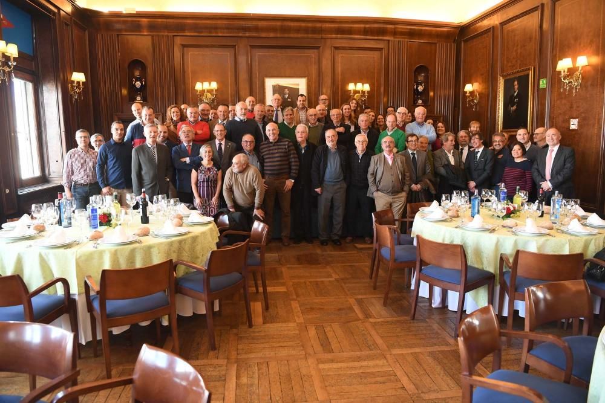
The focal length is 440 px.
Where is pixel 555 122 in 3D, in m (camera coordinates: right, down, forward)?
(4.14, -1.29, 7.20)

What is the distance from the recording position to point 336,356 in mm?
3305

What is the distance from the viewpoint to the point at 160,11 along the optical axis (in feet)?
30.2

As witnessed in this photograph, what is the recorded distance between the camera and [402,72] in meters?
9.91

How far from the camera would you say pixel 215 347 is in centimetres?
343

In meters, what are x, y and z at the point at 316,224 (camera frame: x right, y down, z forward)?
(0.22, 0.37, 7.03)

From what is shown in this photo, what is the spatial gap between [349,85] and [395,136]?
3.30 metres

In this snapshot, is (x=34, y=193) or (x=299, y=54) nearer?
(x=34, y=193)

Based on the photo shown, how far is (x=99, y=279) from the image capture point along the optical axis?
3.18 metres

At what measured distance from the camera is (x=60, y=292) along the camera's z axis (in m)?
3.14

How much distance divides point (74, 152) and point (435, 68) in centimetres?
779

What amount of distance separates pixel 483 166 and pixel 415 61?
4.39 m

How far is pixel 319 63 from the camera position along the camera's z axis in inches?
382

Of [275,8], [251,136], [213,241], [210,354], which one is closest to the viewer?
[210,354]

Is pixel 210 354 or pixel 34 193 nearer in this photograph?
pixel 210 354

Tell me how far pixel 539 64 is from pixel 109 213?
23.8 feet

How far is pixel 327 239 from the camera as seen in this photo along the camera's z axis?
6715 millimetres

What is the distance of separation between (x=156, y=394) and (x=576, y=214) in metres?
4.18

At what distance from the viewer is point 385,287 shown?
15.8ft

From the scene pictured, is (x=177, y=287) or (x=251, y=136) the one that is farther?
(x=251, y=136)

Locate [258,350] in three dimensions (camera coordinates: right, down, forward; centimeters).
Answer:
(-34, 115, 341)

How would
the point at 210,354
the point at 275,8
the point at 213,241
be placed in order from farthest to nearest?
1. the point at 275,8
2. the point at 213,241
3. the point at 210,354

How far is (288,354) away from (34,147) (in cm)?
617
